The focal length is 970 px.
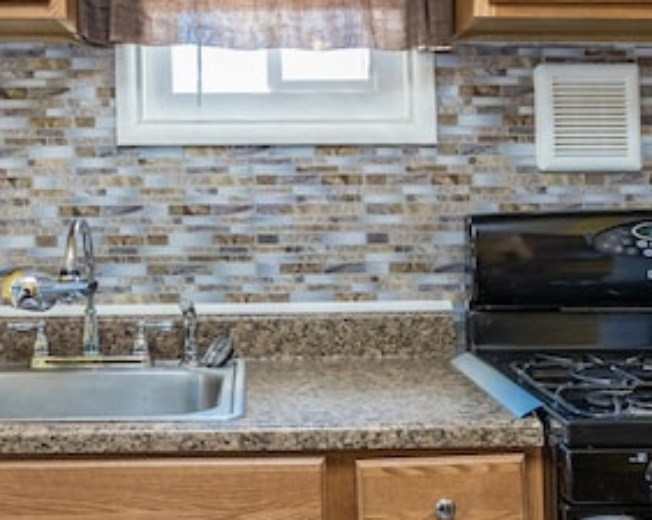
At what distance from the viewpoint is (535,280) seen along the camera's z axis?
197cm

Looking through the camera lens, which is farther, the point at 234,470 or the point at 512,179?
the point at 512,179

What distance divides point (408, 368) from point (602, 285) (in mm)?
426

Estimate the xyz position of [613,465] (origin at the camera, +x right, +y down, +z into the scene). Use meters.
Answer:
(0.41, 0.29, 1.43)

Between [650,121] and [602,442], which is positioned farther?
[650,121]

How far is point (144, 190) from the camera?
2.05 metres

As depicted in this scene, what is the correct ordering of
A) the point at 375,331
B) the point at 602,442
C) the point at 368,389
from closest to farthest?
1. the point at 602,442
2. the point at 368,389
3. the point at 375,331

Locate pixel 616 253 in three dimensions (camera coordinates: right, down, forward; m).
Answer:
(0.58, -0.02, 1.97)

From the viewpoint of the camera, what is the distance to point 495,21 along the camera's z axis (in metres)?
1.84

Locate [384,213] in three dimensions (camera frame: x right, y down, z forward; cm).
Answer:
(13, -10, 209)

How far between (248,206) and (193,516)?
77cm

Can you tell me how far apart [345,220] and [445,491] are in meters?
0.74

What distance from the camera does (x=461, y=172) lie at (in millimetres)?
2096

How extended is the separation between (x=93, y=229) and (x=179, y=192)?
0.20m

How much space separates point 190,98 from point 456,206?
24.4 inches

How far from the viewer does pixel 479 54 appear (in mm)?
2087

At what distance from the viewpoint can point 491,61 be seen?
6.87 feet

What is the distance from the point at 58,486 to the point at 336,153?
0.94 metres

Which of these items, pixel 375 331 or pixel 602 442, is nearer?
pixel 602 442

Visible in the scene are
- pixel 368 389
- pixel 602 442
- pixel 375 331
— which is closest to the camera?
pixel 602 442

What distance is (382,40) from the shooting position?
1.98 m

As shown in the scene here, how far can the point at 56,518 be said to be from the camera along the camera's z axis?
146 centimetres

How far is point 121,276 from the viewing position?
2049 millimetres
